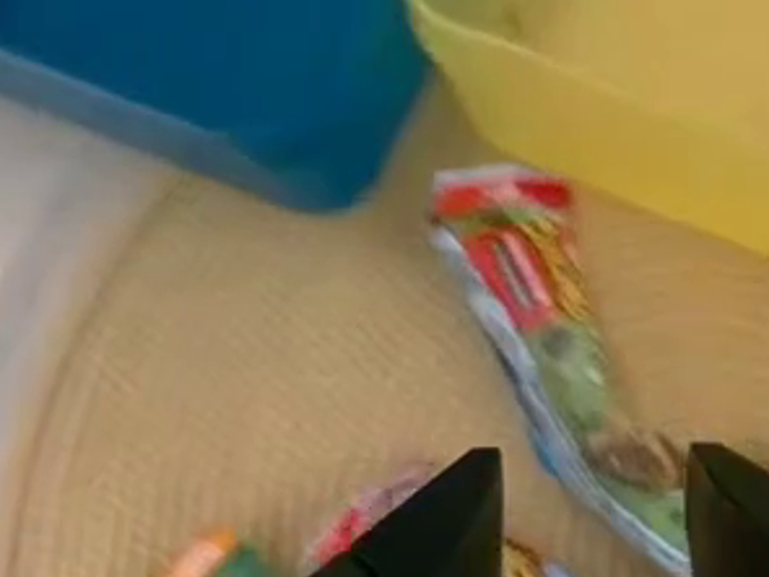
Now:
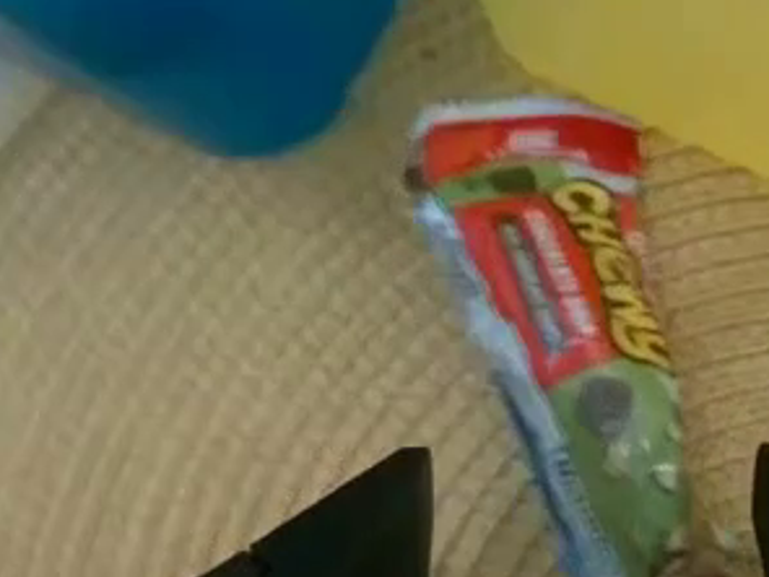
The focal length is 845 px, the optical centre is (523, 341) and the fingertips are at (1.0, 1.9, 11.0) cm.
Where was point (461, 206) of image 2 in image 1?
[464, 236]
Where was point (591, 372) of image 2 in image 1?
[549, 326]
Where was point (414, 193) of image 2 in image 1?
[435, 229]
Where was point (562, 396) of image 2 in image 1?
[532, 340]
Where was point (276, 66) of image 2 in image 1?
[349, 157]
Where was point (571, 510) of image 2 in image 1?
[537, 404]
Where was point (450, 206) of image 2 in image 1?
[458, 236]
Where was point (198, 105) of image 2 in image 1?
[305, 183]
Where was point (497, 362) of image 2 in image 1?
[491, 325]
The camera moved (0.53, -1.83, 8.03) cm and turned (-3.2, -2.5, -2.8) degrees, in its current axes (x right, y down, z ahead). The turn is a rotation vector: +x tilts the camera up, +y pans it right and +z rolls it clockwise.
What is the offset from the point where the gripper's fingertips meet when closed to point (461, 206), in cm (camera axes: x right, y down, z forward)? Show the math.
Match in image 1: (464, 236)
Lens distortion: small
Corrected for the turn = (464, 236) rotated by (3.2, 2.5, 2.8) degrees = (507, 186)
Parallax in x = 507 − 461 = 46 px
Pixels from centre = 507 − 523 = -16 px
Depth = (focal length × move right − pixels from centre × move ahead) ÷ parallax = (845 × 0.53 − (-16) × 8.03) ÷ 46 = (447.85 − (-128.48)) ÷ 46 = 576.33 ÷ 46 = 12.5 cm
Right of the camera = (x − centre x) × depth ÷ focal length = (461 − 523) × 12.5 ÷ 845 = -0.9 cm
Down from the camera = (y − centre y) × depth ÷ focal length = (206 − 341) × 12.5 ÷ 845 = -2.0 cm
Offset = (right, down, depth) − fingertips = (-0.9, -2.0, 12.5) − (1.0, 1.9, 11.0) = (-1.9, -3.9, 1.5) cm
Between the fingers? no
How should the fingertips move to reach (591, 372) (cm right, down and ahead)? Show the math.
Match in image 1: (549, 326)
Lens distortion: small
Corrected for the turn = (549, 326) rotated by (3.2, 2.5, 2.8) degrees = (588, 281)
Parallax in y = 281 − 372 = -91 px
Pixels from centre = 281 − 341 = -60 px
Depth = (focal length × move down − pixels from centre × move ahead) ÷ parallax = (845 × (-1.83) − (-60) × 8.03) ÷ (-91) = (-1546.35 − (-481.8)) ÷ (-91) = -1064.55 ÷ (-91) = 11.7 cm
Right of the camera = (x − centre x) × depth ÷ focal length = (591 − 523) × 11.7 ÷ 845 = 0.9 cm
Down from the camera = (y − centre y) × depth ÷ focal length = (372 − 341) × 11.7 ÷ 845 = 0.4 cm
Offset = (right, down, depth) − fingertips = (0.9, 0.4, 11.7) − (1.0, 1.9, 11.0) = (-0.1, -1.5, 0.7) cm
Between the fingers? maybe
